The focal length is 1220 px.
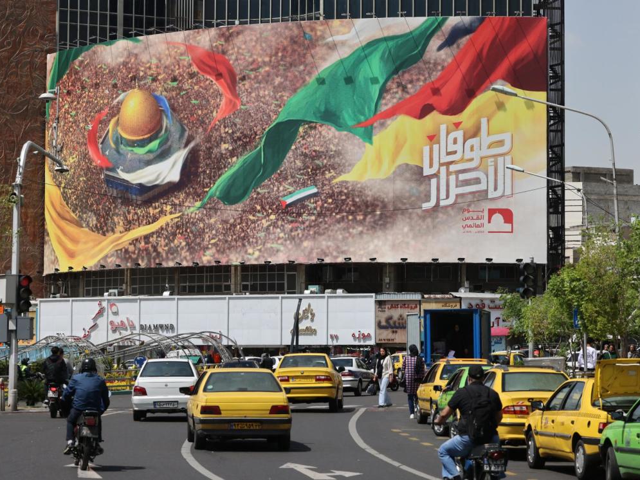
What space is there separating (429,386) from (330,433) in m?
3.36

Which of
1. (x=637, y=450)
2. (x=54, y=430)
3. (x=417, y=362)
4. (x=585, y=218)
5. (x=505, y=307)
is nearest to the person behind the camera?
(x=637, y=450)

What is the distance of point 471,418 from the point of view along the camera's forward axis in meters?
13.1

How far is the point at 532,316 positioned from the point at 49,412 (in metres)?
30.5

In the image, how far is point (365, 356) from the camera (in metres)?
70.9

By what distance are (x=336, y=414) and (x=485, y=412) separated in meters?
19.7

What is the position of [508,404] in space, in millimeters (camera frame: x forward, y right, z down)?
(20077, 3077, 2684)

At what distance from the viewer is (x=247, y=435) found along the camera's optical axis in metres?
20.3

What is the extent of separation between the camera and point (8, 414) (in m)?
32.1

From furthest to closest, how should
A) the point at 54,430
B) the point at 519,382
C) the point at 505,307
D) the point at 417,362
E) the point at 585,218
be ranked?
the point at 505,307 > the point at 585,218 > the point at 417,362 > the point at 54,430 > the point at 519,382

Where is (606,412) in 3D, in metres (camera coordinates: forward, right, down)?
(16.25, 3.78, 2.27)

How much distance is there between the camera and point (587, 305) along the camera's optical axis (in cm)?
3161

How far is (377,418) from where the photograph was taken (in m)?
30.9

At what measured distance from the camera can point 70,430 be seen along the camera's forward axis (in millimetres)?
17204

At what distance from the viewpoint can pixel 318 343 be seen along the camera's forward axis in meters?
78.1

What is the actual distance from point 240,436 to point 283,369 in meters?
13.5

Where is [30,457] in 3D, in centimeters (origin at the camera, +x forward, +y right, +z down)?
(1882, -447, 335)

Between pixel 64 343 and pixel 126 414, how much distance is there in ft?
85.6

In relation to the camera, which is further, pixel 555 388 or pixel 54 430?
pixel 54 430

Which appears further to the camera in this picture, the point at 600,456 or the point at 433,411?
the point at 433,411

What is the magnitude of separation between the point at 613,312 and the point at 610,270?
3.59 ft

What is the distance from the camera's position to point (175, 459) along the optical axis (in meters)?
18.8

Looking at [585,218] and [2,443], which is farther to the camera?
[585,218]
